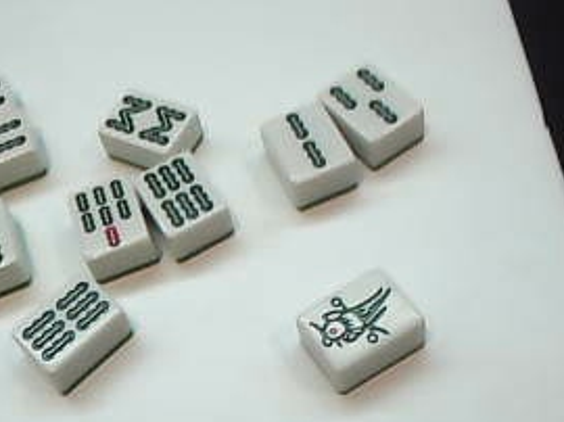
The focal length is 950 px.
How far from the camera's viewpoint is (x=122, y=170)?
487 millimetres

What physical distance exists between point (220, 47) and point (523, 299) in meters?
0.22

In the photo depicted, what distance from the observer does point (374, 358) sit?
39.1 cm

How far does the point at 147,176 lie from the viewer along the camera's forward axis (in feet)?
1.49

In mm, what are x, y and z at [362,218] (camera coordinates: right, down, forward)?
(37, 3, 450)

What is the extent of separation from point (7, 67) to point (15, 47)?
17 millimetres

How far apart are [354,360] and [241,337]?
0.06 metres

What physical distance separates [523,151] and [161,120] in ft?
0.57

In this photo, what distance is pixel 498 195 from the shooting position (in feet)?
1.47

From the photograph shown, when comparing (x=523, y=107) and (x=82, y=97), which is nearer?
(x=523, y=107)

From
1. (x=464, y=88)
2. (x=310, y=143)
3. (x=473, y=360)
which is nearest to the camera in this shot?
(x=473, y=360)

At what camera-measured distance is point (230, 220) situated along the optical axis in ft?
1.46

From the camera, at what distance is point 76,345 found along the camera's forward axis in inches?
15.91

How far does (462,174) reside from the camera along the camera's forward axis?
0.46m

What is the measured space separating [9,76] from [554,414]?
34.4cm

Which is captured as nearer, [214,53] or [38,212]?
[38,212]

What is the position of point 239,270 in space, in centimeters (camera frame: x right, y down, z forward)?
(-2.0, 2.8, 44.3)

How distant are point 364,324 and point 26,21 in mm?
303

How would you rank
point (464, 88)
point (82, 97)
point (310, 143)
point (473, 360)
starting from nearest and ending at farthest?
point (473, 360), point (310, 143), point (464, 88), point (82, 97)

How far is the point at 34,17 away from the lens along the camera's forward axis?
56.7 cm

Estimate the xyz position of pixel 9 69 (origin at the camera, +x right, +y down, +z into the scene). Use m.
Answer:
(-0.160, -0.083, 0.543)

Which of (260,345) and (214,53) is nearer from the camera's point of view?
(260,345)

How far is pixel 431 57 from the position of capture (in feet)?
1.65
